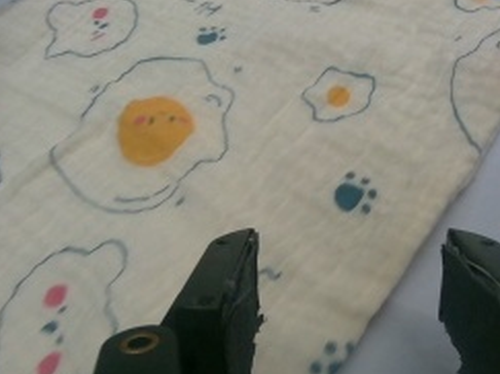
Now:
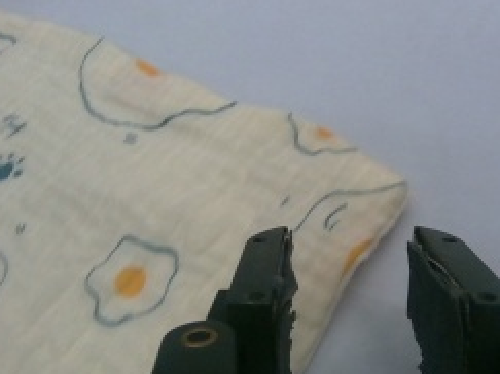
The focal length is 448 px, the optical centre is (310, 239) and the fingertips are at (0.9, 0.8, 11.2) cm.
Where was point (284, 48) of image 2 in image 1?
out of view
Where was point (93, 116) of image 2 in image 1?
out of view
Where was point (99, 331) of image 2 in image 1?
[320, 126]
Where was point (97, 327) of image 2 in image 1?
[318, 124]
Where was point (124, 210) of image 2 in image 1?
[325, 49]
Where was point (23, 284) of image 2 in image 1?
[250, 102]
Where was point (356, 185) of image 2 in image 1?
out of view
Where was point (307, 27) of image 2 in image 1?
out of view
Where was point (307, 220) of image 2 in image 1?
[482, 45]
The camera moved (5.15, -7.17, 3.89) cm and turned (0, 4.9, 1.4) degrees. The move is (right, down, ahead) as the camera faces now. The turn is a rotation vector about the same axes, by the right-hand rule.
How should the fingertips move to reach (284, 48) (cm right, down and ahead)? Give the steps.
Match in image 1: out of view, so can't triangulate
Estimated depth ≈ 19.7 cm
Right of the camera = (x - centre x) · depth / focal length = (284 - 310) · 19.7 / 448 = -1.1 cm
Down from the camera = (y - centre y) · depth / focal length = (48 - 239) · 19.7 / 448 = -8.4 cm
Offset = (right, down, depth) - fingertips = (-1.1, -8.4, 19.7) - (0.9, 0.8, 11.2) = (-2.0, -9.2, 8.5) cm
Between the fingers? no
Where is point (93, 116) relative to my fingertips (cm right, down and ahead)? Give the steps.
Match in image 1: out of view, so can't triangulate
Estimated depth ≈ 18.7 cm
Right of the camera = (x - centre x) · depth / focal length = (93 - 310) · 18.7 / 448 = -9.1 cm
Down from the camera = (y - centre y) · depth / focal length = (116 - 239) · 18.7 / 448 = -5.1 cm
Offset = (right, down, depth) - fingertips = (-9.1, -5.1, 18.7) - (0.9, 0.8, 11.2) = (-10.0, -5.9, 7.5) cm
Between the fingers? no
